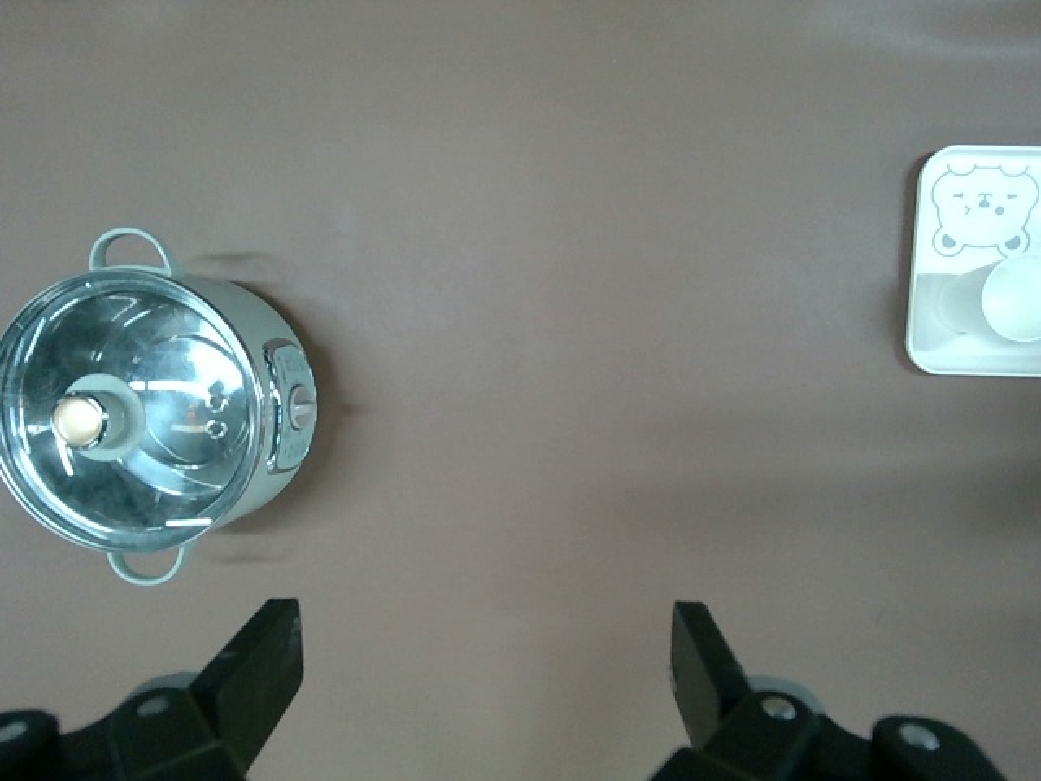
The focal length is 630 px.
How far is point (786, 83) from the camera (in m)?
0.62
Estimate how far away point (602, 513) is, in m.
0.66
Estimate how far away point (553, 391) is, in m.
0.65
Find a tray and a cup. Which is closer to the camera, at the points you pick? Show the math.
Tray: at (931, 326), depth ≈ 62.3 cm
Cup: at (1017, 301), depth ≈ 54.3 cm
Compare the depths: 54.3 < 62.3
Closer to the camera: cup
